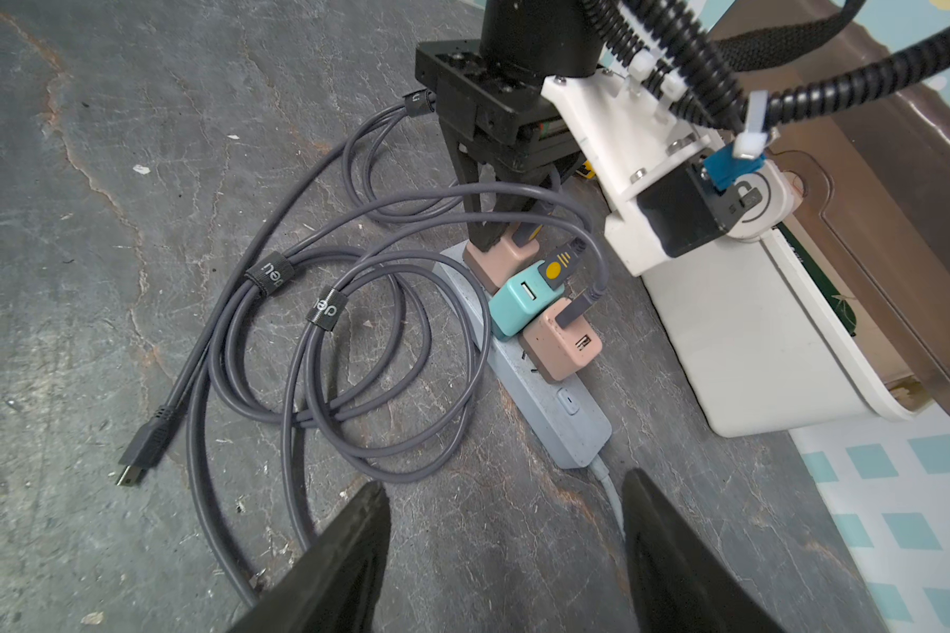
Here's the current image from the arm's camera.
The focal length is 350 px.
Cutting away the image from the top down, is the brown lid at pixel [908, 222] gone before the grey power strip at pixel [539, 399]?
Yes.
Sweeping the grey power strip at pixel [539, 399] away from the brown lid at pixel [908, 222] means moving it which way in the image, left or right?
Left.
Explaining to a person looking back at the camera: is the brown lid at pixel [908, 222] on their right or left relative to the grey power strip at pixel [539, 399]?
Left.
